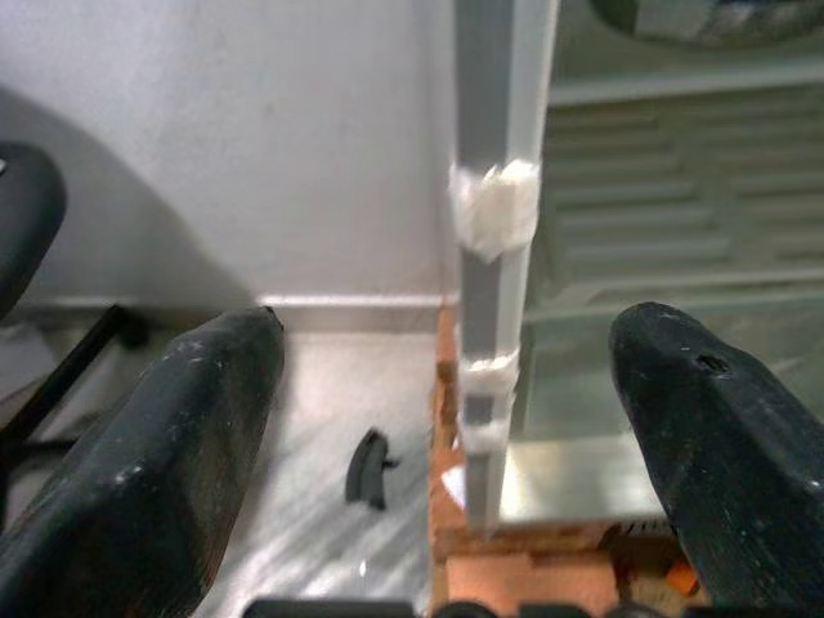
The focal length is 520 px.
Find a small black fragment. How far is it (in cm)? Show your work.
Pixel: (367, 466)
Edge pixels: (362, 502), (383, 432)
Size in the image = sqrt((383 - 362)**2 + (502 - 432)**2) = 73 px
Physical size ~ 11.2 cm
Depth = focal length * physical size / size in the image = 520 * 11.2 / 73 = 79.8 cm
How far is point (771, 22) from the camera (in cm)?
26.3
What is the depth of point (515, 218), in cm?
21.1
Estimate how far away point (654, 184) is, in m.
0.441
